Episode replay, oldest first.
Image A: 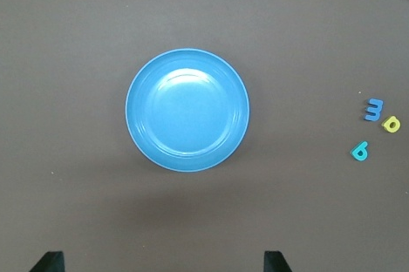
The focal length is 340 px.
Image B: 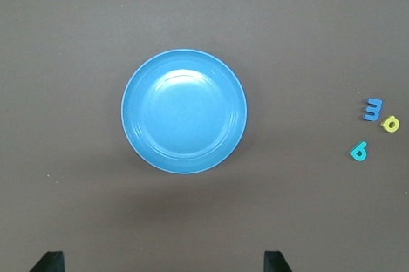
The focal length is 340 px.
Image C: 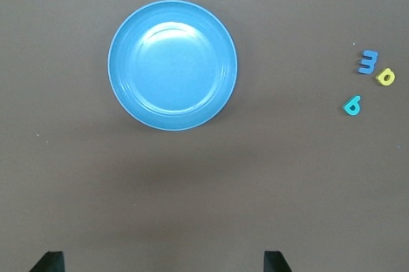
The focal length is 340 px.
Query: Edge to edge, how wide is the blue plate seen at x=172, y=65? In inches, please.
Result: 7.8 in
